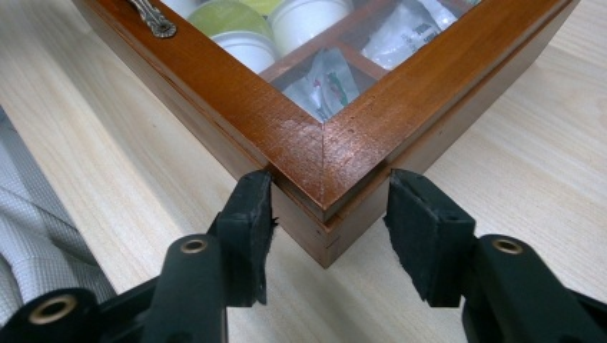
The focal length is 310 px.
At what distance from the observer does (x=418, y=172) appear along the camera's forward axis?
13.5cm

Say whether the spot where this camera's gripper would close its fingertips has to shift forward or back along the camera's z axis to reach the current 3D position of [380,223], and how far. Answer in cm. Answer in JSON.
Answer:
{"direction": "forward", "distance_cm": 3.6}

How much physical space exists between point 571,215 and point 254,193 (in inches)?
6.16

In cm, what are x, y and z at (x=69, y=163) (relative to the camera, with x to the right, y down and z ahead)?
(-13.2, -0.5, 17.5)

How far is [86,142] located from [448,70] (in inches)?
7.65

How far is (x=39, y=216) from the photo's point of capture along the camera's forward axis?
240mm

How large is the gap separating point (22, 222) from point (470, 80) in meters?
0.302

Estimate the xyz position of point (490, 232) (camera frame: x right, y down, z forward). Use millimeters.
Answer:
(87, 28, 143)

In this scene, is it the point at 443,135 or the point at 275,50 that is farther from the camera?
the point at 275,50

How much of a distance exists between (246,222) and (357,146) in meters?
0.040

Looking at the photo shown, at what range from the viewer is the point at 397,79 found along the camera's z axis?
109mm

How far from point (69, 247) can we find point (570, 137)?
1.131 ft

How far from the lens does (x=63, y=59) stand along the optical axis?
0.730 feet

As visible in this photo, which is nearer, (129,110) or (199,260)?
(199,260)

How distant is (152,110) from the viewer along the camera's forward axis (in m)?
0.192

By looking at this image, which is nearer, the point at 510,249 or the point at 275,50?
the point at 510,249

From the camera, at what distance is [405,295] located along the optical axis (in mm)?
132

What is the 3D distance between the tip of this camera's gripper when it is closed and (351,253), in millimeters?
43

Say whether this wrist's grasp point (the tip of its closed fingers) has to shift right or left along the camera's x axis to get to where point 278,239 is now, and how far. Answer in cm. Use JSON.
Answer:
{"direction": "left", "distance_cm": 2.0}

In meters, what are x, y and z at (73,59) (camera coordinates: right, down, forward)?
(-0.165, -0.082, 0.222)

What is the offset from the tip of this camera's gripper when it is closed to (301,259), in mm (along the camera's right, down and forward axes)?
(-9, 32, 29)

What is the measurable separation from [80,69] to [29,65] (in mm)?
41

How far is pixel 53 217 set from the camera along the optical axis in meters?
0.244

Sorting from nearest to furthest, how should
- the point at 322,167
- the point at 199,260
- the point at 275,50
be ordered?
1. the point at 199,260
2. the point at 322,167
3. the point at 275,50

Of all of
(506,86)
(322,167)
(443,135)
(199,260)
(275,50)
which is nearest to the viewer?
(199,260)

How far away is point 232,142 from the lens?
10.1 cm

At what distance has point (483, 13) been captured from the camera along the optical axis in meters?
0.125
